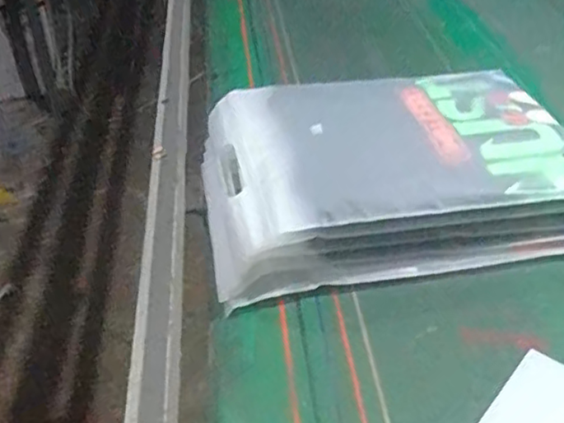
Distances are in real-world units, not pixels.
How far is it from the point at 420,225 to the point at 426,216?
0.033ft

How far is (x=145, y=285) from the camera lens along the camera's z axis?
1.904 ft

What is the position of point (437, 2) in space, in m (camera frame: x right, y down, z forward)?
(0.289, -0.387, 1.197)

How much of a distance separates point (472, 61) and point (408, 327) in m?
0.61

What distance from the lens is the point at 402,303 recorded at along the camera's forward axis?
1.812 feet

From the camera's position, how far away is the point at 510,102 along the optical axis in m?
0.69

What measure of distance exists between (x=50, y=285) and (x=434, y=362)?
5.350ft

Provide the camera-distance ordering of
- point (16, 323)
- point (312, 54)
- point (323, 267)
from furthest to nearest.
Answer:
point (16, 323) > point (312, 54) > point (323, 267)

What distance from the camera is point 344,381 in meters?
0.48

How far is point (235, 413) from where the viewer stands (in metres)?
0.47

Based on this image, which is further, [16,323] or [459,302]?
[16,323]

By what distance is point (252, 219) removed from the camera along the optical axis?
56.8 centimetres

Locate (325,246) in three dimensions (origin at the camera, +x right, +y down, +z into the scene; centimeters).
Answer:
(3.7, 2.9, 54.7)

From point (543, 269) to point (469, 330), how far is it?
105 millimetres

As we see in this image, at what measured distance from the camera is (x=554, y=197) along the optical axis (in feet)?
1.86

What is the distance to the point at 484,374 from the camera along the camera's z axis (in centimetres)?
48.6

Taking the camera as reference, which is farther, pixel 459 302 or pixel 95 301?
pixel 95 301

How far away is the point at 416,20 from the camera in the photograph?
43.87 inches

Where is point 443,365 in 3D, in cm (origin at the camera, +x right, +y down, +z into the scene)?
(12.3, 11.8, 49.3)

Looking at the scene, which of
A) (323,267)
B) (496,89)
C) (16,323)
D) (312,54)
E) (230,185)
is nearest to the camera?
(323,267)

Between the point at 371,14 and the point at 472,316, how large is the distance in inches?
28.90

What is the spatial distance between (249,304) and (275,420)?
0.12 metres

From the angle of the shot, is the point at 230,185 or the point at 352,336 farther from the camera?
the point at 230,185
